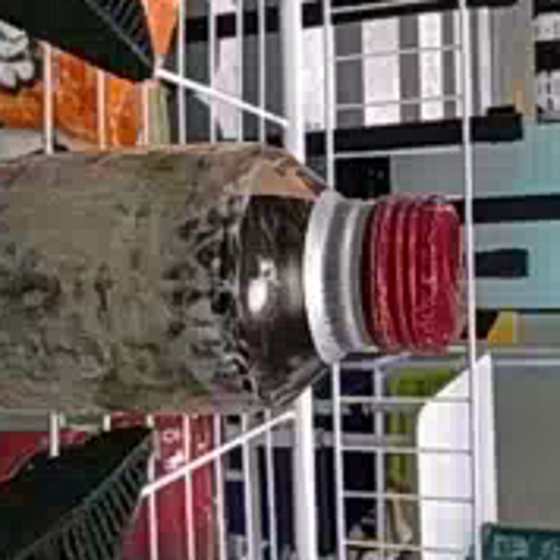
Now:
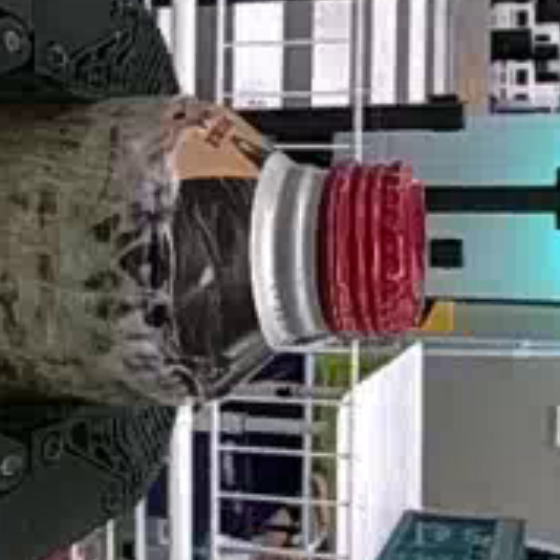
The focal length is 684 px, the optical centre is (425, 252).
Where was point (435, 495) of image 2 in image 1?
[509, 508]
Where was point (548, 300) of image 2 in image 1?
out of view
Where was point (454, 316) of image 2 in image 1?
[519, 326]
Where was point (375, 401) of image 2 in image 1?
[449, 413]
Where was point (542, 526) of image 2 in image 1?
out of view
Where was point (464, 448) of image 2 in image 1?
[534, 460]
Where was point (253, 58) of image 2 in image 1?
[307, 82]
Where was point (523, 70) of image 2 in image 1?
out of view
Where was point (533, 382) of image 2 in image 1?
out of view
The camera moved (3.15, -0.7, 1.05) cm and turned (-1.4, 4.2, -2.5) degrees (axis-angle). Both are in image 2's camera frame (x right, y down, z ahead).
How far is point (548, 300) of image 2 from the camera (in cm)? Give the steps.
Same point in image 1: out of view, so can't triangulate
Estimated depth: about 200.7 cm
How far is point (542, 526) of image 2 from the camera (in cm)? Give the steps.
Same point in image 1: out of view, so can't triangulate
Estimated depth: about 196.4 cm
